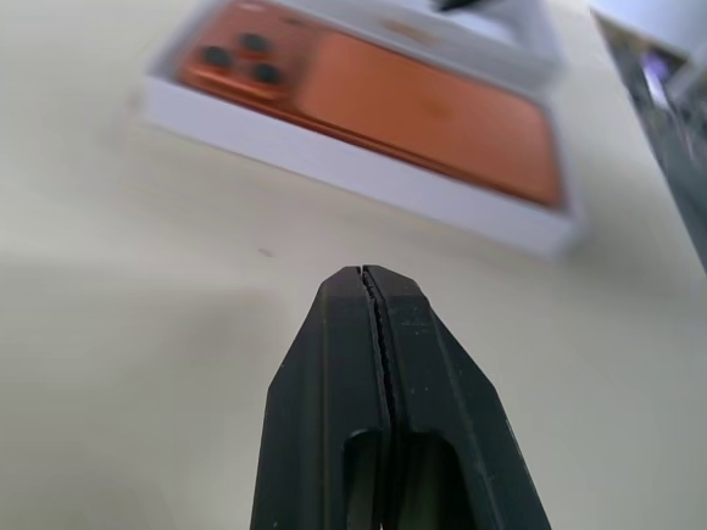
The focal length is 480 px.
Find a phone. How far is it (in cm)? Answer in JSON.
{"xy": [261, 55], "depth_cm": 18.4}
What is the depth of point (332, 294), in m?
0.078
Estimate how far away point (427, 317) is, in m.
0.071
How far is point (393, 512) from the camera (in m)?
0.064
